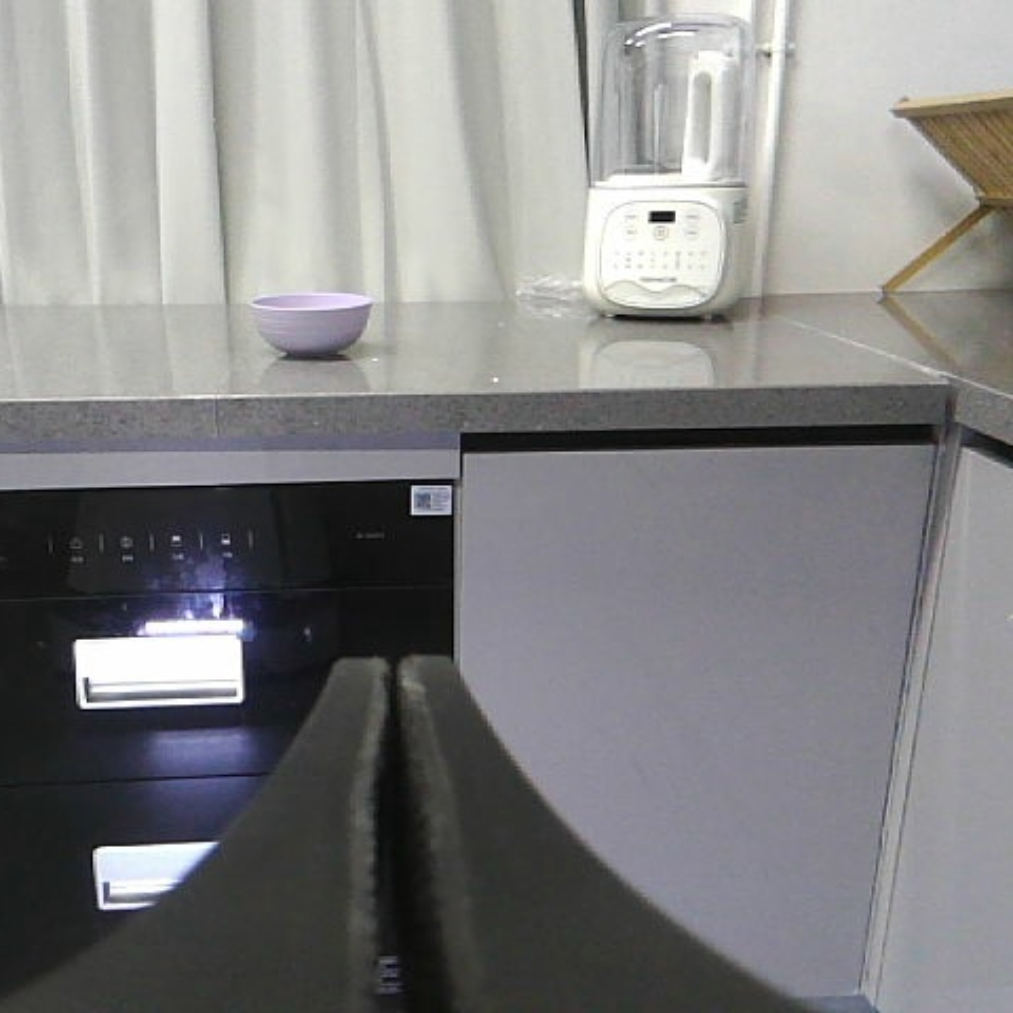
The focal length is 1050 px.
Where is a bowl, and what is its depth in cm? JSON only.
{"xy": [304, 326], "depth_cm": 108.5}
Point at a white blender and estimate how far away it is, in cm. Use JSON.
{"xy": [665, 233], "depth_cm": 129.3}
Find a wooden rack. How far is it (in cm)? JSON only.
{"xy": [1003, 138], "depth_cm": 131.4}
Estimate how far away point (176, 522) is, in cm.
100.3
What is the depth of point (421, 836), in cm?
8.8
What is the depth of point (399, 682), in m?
0.110
